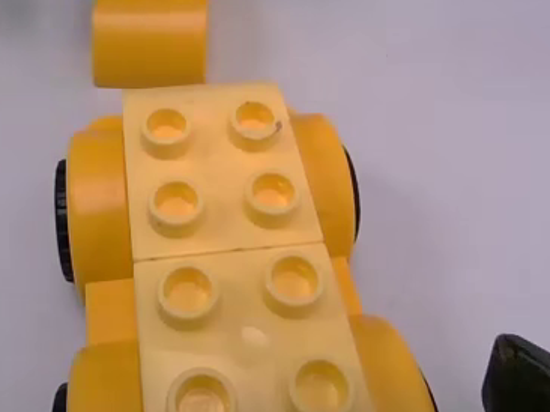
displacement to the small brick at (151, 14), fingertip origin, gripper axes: left: 0.5 inches / up: 1.5 inches / forward: 3.5 inches
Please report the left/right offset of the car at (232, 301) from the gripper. right: 0.2 inches
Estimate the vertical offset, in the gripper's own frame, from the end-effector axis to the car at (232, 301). up: 0.5 inches
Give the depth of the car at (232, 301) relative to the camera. 3.6 inches
